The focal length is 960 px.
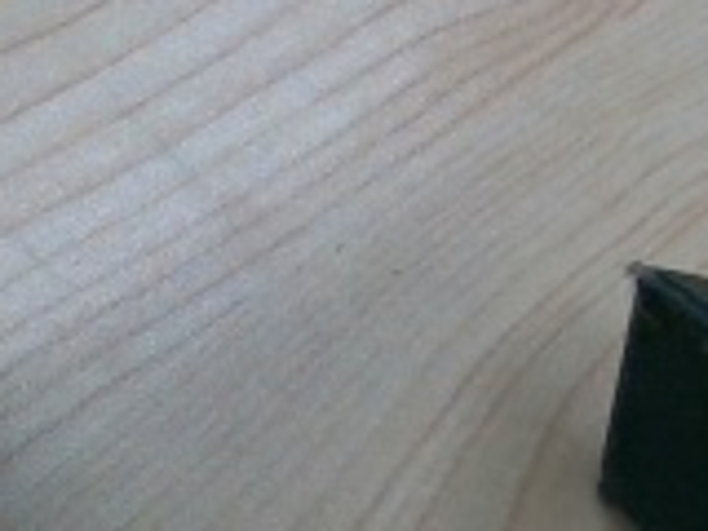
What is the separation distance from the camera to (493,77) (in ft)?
0.438

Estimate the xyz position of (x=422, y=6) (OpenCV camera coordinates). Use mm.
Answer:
(8, -35, 138)

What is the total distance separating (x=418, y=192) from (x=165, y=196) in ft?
0.103

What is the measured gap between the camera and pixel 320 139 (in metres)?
0.125

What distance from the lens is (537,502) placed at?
0.108 meters

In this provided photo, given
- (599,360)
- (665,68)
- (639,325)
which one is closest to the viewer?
(639,325)

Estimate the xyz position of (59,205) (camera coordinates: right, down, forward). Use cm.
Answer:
(-3.6, -0.7, 11.5)

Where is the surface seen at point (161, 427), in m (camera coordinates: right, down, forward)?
(-0.022, 0.018, 0.104)

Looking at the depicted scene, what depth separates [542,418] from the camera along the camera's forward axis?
0.112 m

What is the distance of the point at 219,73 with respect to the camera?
0.127 meters

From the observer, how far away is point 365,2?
137mm

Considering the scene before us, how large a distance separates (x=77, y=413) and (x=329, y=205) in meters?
0.040

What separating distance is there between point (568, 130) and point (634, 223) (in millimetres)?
15

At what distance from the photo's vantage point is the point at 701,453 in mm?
88

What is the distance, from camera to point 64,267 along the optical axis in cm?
11.1

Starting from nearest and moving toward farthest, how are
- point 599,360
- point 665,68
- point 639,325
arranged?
1. point 639,325
2. point 599,360
3. point 665,68

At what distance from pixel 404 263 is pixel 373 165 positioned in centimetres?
1.4

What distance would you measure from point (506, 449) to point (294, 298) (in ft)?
0.096

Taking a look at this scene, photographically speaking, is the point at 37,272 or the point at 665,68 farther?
the point at 665,68

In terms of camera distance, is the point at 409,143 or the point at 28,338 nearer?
the point at 28,338

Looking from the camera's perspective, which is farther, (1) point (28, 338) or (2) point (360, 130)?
(2) point (360, 130)

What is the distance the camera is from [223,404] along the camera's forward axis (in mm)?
107
